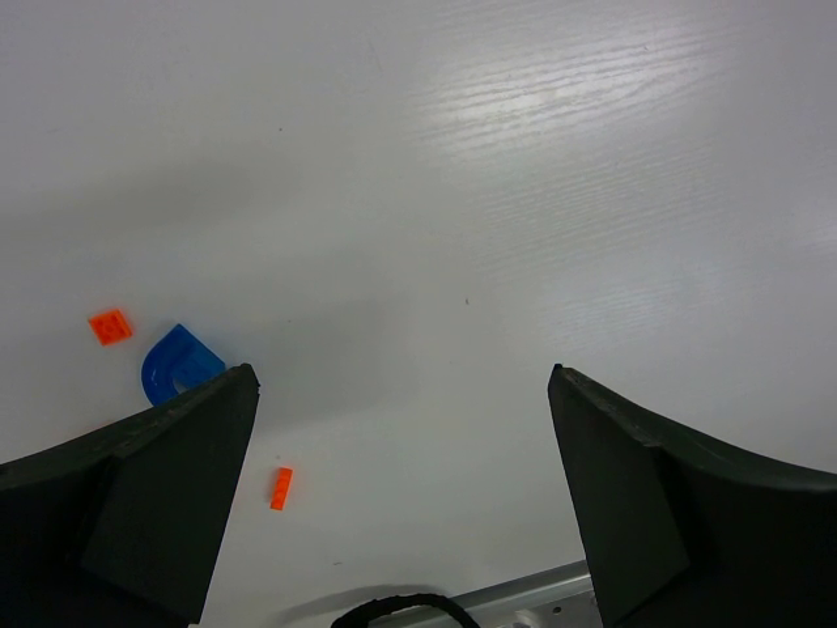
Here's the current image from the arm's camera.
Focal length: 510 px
Input: Which side edge, right or left, would the orange square at (111, 327) leave the frame through if it took the shortest horizontal path out?
Output: Left.
Input: If the image is rotated 180 degrees, which side of the tiny orange bar at (283, 478) does the orange square at (111, 327) end up on: left or right?
Output: Right.
